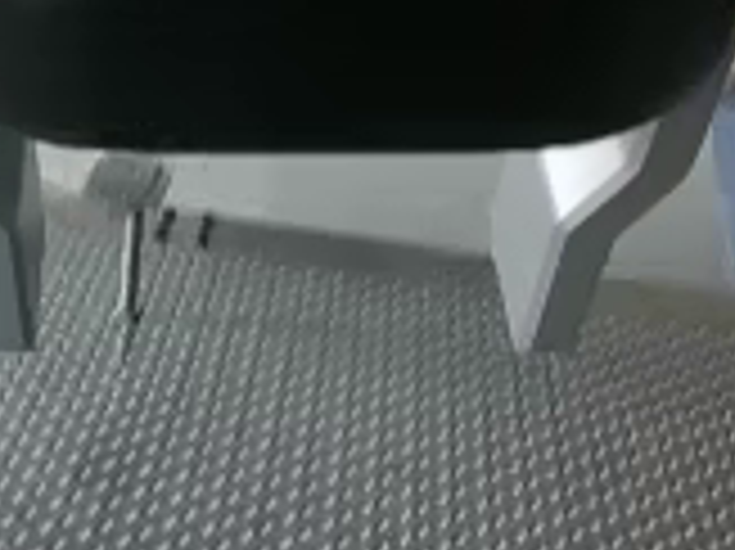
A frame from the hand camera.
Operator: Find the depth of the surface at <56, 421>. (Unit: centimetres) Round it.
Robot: I'd say 75 cm.
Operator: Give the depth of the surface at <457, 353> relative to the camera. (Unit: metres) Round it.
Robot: The camera is 0.88 m from the surface at <457, 353>.
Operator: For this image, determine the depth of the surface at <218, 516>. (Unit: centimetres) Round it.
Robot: 71 cm or so.
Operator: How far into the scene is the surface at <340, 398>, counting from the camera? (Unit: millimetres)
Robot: It's 819 mm away.
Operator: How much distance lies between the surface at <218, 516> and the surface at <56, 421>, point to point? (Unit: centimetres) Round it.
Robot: About 12 cm apart.
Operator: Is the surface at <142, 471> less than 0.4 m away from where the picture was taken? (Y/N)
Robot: N
